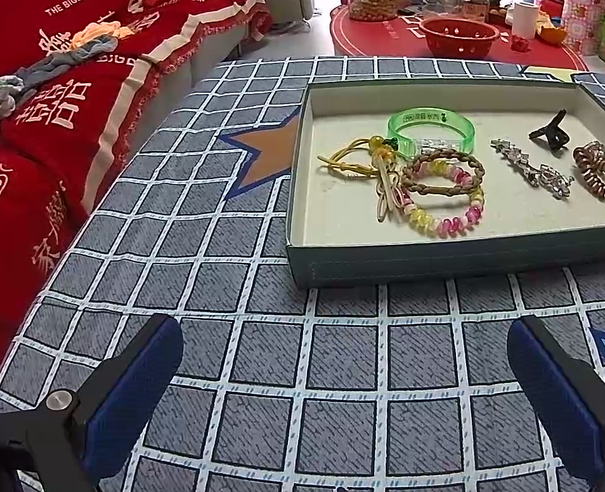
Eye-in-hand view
how far is it the surface at 274,159 to the surface at 288,40 229.9 centimetres
Is it the surface at 274,159 or the surface at 337,359 that's closer to the camera? the surface at 337,359
Using depth, how far is the surface at 120,251 from the surface at 337,359? 17.8 centimetres
Depth-wise, which is further back, the surface at 73,114 or the surface at 534,383? the surface at 73,114
Which is more close to camera, the surface at 52,350 or the surface at 120,251? the surface at 52,350
For the log: distance between the surface at 52,350 and the surface at 534,383? 25.8 centimetres
